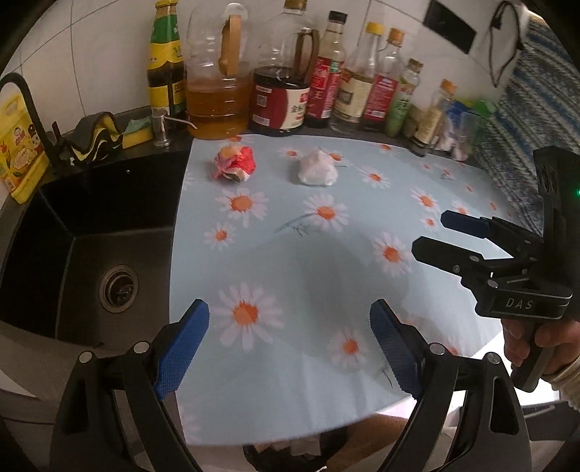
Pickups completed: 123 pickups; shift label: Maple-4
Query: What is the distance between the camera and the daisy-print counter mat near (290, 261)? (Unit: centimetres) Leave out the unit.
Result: 23.6
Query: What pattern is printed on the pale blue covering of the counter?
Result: White daisies with orange centres
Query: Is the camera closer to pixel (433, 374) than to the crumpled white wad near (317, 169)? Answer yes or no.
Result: yes
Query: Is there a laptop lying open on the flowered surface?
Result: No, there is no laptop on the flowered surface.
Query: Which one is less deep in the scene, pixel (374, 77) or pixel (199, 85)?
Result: pixel (199, 85)
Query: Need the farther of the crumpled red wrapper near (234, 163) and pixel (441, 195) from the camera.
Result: pixel (441, 195)
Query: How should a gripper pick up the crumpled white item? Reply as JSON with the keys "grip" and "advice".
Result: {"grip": "gentle pinch", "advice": "Close slowly around its sides and lift straight up."}
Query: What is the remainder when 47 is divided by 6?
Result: Five
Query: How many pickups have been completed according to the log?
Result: The log says 123 pickups have been completed.
